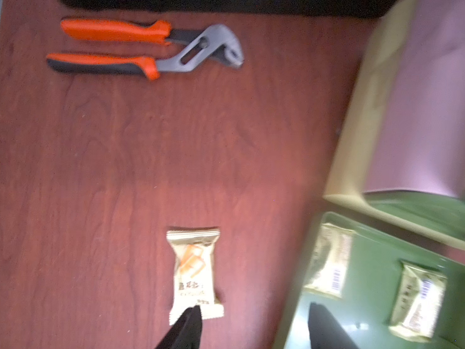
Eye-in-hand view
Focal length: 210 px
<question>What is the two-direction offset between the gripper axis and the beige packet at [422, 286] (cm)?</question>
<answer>right by 19.6 cm / down by 11.8 cm</answer>
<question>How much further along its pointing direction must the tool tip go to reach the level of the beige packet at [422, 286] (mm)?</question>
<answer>~111 mm</answer>
